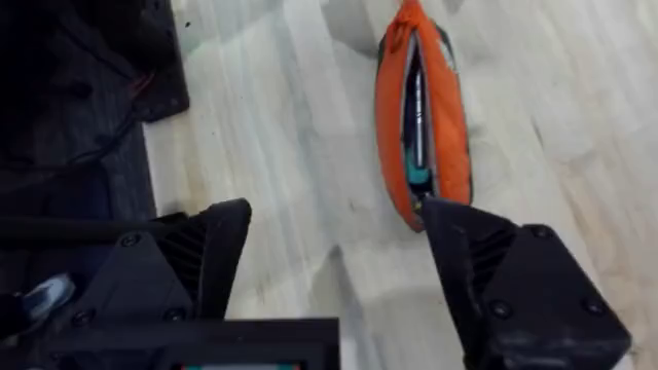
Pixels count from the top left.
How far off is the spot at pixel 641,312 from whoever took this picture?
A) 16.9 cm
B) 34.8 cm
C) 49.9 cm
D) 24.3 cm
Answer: B
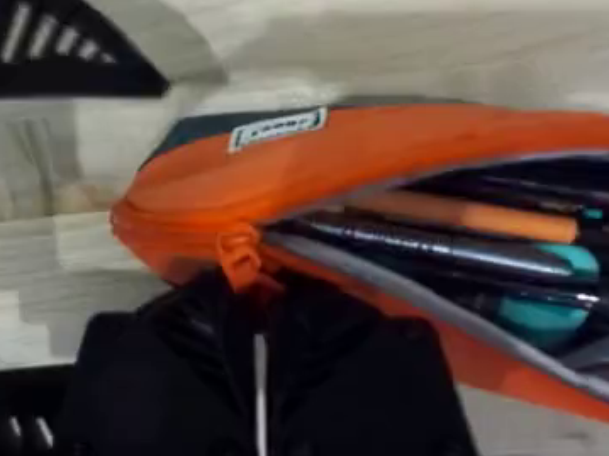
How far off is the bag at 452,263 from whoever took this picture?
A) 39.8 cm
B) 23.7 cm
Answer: B
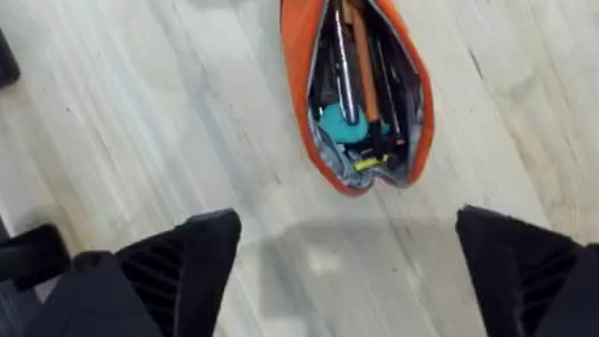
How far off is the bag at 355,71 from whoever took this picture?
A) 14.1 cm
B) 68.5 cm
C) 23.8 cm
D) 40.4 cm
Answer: D
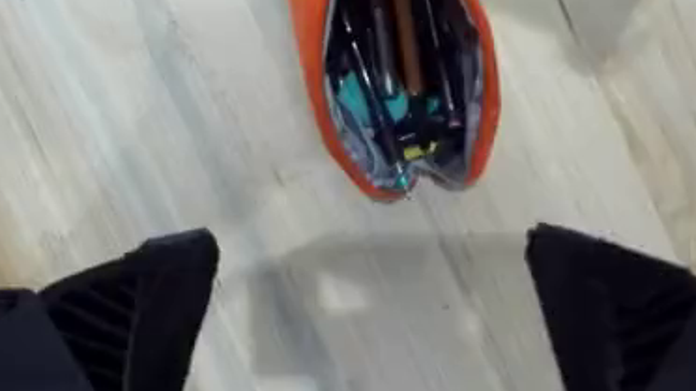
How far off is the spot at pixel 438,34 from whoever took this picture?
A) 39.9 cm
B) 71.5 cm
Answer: A
